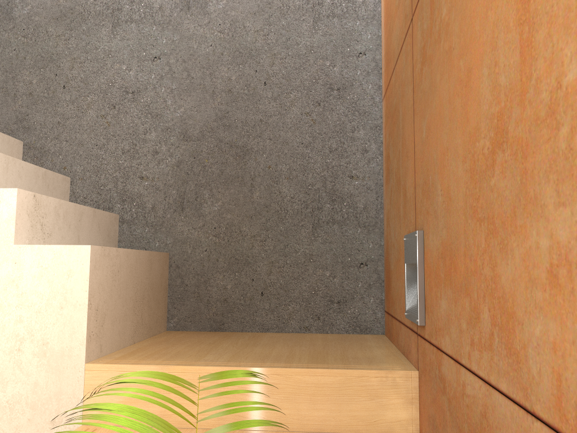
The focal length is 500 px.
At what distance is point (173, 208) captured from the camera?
237 centimetres

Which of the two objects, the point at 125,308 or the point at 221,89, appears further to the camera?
the point at 221,89

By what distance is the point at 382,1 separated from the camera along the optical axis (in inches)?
92.3

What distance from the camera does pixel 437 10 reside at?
1.22 meters

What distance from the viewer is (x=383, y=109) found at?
2315mm

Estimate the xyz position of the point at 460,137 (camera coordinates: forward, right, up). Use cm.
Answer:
(101, 35, 16)

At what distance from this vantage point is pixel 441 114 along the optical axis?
118cm

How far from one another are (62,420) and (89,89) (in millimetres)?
1594

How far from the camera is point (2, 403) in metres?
1.53

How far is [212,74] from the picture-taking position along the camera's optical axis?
2.43m

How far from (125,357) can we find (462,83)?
1.30 metres

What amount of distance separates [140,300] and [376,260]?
40.9 inches

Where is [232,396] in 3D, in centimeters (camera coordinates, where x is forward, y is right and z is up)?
(148, -17, -53)

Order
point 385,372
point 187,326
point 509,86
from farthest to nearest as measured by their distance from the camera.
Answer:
1. point 187,326
2. point 385,372
3. point 509,86

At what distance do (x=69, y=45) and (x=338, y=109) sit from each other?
4.52 feet

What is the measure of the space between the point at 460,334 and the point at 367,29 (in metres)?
1.79

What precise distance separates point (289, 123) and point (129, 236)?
0.93 metres

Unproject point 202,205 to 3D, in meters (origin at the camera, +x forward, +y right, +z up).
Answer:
(2.36, -0.41, 0.05)

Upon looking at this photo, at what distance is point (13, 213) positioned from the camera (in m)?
1.59

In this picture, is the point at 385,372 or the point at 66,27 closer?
the point at 385,372

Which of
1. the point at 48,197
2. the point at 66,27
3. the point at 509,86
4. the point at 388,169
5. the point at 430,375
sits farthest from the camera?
the point at 66,27

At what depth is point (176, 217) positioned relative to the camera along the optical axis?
2.37 m

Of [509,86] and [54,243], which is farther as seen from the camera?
[54,243]
